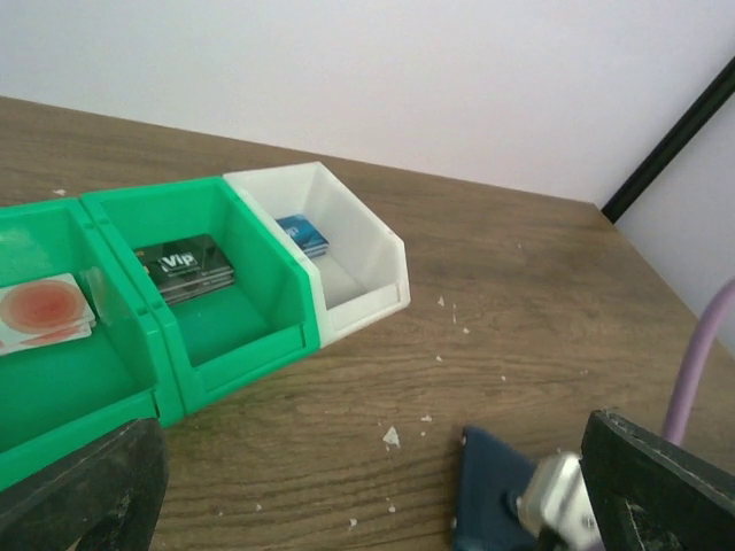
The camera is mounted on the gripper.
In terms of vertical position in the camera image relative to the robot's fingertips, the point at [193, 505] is further down.
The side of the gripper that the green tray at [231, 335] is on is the left.
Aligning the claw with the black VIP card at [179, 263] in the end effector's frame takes 0.17 m to the left and 0.09 m down.
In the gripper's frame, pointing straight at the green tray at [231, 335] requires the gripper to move down.
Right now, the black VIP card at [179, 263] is 0.36 m from the gripper tips.
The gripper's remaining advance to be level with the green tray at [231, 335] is 0.26 m.
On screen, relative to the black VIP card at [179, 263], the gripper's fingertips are lower.
